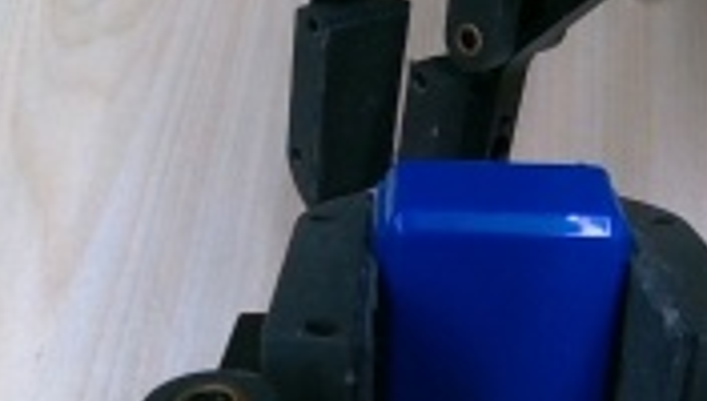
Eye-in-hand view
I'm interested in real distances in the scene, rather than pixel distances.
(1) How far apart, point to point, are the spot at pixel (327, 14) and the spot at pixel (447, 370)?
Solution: Somewhere around 9.5 cm.
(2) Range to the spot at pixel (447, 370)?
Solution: 8.0 cm from the camera.
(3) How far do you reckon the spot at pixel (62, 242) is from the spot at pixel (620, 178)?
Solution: approx 14.2 cm
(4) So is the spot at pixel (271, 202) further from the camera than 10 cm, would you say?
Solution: yes
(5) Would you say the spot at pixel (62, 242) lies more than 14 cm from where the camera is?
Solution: yes
